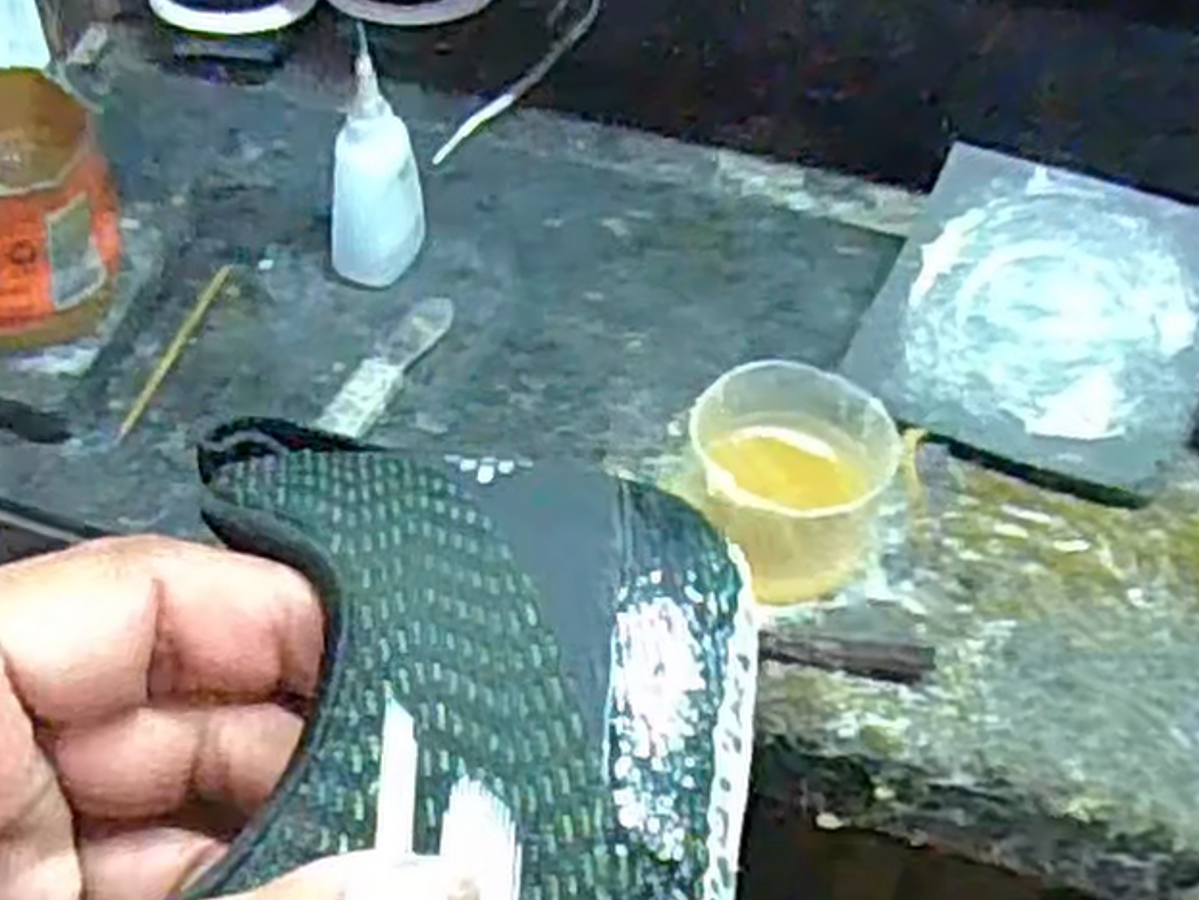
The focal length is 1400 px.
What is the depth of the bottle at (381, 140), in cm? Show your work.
Endpoints: (360, 23), (360, 287)
Real size ≈ 10.3 cm
Size in the image = 287 − 23 = 264 px
Depth = focal length × real size ÷ size in the image = 1400 × 10.3 ÷ 264 = 54.6 cm
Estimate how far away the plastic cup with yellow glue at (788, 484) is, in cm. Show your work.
Endpoints: (794, 360), (794, 605)
Real size ≈ 8.3 cm
Size in the image = 605 − 360 = 245 px
Depth = focal length × real size ÷ size in the image = 1400 × 8.3 ÷ 245 = 47.4 cm
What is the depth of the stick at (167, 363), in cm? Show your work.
Endpoints: (230, 264), (116, 439)
Real size ≈ 8.4 cm
Size in the image = √((230 − 116)² + (439 − 264)²) = 209 px
Depth = focal length × real size ÷ size in the image = 1400 × 8.4 ÷ 209 = 56.3 cm
